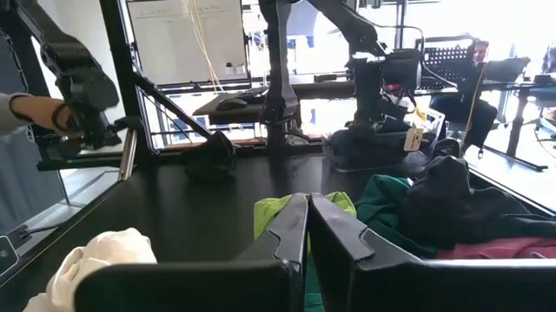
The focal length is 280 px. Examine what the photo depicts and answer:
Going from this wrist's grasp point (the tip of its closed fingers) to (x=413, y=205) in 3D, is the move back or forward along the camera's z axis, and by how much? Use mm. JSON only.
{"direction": "forward", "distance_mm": 247}

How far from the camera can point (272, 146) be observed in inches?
29.72

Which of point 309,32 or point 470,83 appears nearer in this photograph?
point 470,83

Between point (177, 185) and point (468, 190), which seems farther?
point (177, 185)

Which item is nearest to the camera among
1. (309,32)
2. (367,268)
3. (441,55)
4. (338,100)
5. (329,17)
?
(367,268)

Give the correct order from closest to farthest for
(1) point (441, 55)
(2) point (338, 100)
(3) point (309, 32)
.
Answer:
(2) point (338, 100), (1) point (441, 55), (3) point (309, 32)

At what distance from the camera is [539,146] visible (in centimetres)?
254.8

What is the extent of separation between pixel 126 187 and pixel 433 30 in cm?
382.4

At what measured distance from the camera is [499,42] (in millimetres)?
3286

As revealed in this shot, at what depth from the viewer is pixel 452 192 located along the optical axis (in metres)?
0.33

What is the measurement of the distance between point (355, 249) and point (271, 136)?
69.2 cm

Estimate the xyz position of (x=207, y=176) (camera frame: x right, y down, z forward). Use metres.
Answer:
(-0.161, 0.042, 0.596)

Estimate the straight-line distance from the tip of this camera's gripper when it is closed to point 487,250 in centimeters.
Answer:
27.7

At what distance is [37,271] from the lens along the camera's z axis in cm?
35.8

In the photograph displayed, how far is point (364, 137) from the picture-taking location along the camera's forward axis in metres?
0.57

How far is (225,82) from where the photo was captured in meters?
3.34

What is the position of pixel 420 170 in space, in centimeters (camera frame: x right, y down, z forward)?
(28.2, 2.8, 58.0)

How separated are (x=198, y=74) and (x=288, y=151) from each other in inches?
114.23

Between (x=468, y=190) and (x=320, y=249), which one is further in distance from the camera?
(x=468, y=190)

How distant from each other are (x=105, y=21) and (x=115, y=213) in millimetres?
443

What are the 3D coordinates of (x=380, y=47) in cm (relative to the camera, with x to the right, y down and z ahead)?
(18.9, -21.4, 54.8)

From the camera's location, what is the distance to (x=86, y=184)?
264.4cm

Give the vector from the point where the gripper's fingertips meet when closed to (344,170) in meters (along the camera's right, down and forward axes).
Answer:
(0.120, 0.011, 0.494)

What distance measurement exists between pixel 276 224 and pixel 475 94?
107.96 inches

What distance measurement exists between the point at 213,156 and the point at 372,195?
0.33 m

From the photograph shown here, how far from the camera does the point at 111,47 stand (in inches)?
25.50

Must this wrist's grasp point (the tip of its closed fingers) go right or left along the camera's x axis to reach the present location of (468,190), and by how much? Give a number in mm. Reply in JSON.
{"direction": "right", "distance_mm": 214}
